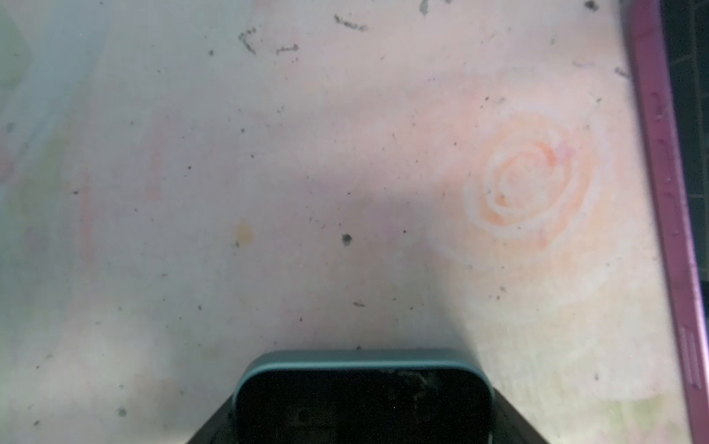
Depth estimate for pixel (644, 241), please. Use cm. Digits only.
8.7

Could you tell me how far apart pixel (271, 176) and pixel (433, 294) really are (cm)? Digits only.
6.2

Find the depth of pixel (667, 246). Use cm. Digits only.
8.5

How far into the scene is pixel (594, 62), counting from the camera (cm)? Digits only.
8.5

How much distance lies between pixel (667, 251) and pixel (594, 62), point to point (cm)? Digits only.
5.6

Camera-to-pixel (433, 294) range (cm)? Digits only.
9.3

